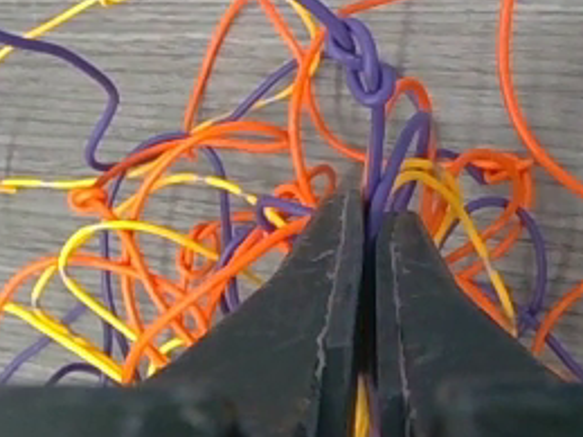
**Find the depth of the spot at (487,34).**
0.211 m.

**So how far is the spot at (539,408) from the spot at (19,368)?**
0.254 m.

**depth from camera for the spot at (86,61)**
0.260 m.

**Please report the distance between the lens and the spot at (453,336).**
0.093 m.

**Does the camera see the spot at (34,212) from a shorter distance than the spot at (539,408)?**
No.

**How much is the distance from the spot at (453,336) to the spot at (487,34)?**
0.132 m.

**Along the viewing direction, how far away is the spot at (19,368)?**
0.273 m.

